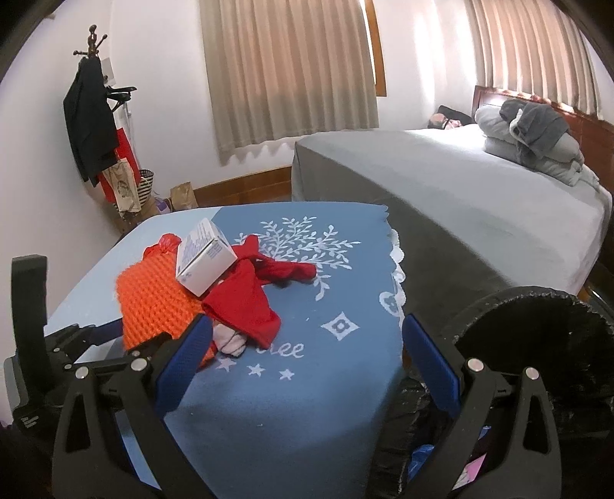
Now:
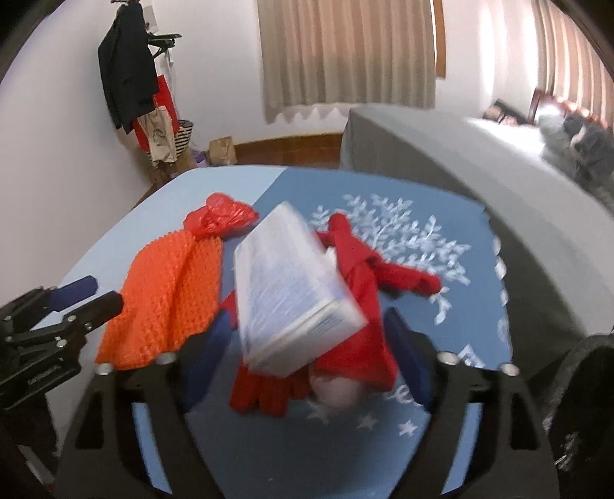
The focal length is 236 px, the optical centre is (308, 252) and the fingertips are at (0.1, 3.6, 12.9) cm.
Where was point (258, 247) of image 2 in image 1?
[177, 263]
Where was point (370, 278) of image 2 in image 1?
[249, 270]
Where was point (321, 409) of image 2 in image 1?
[225, 362]
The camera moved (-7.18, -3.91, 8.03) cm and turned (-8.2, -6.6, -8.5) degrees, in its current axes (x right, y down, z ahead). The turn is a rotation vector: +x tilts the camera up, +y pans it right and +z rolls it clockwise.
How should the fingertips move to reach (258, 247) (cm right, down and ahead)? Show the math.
Match in image 1: (177, 263)
Lens distortion: too large to triangulate
Estimated depth ~ 15.4 cm
Right of the camera = (x - centre x) * depth / focal length = (258 - 308) * 15.4 / 236 = -3.3 cm
Down from the camera = (y - centre y) * depth / focal length = (247 - 252) * 15.4 / 236 = -0.3 cm
Offset = (right, down, depth) - fingertips = (-3.3, -0.3, 15.4) - (0.1, 3.6, 12.9) = (-3.4, -3.9, 2.5) cm
Would the fingertips close on that exact spot? no
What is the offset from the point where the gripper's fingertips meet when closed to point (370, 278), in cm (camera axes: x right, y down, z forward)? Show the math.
Match in image 1: (249, 270)
Lens distortion: small
Without the rotation = (249, 270) rotated by (8.2, 6.6, 8.5) degrees = (278, 229)
Shift in x = 278 - 370 = -92 px
Pixels from centre = 278 - 308 = -30 px
Depth = (focal length * move right - pixels from centre * move ahead) / shift = (236 * (-7.18) - (-30) * 8.03) / (-92) = (-1694.48 - (-240.9)) / (-92) = -1453.58 / (-92) = 15.8 cm
Right of the camera ~ 4.3 cm
Down from the camera ~ 1.8 cm
Offset = (right, down, depth) - fingertips = (4.3, 1.8, 15.8) - (0.1, 3.6, 12.9) = (4.2, -1.8, 2.9) cm
Would the fingertips close on that exact spot? no
